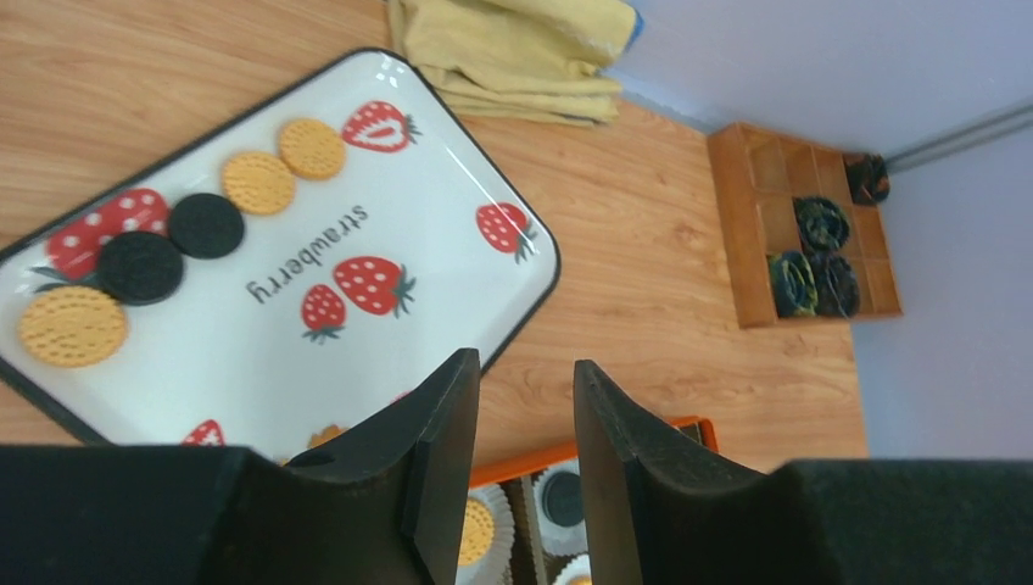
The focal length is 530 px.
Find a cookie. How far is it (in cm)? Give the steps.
Position in the image: (73, 328)
Opposite edges: (73, 285), (73, 367)
Apparent size = 367 − 285 = 82 px
Real size ≈ 4.8 cm
Distance from the camera = focal length × real size / apparent size = 530 × 4.8 / 82 = 31.0 cm
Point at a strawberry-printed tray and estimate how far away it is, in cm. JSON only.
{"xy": [400, 271], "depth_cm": 42.8}
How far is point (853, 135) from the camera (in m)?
0.764
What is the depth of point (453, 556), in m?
0.106
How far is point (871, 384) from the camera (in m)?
0.832
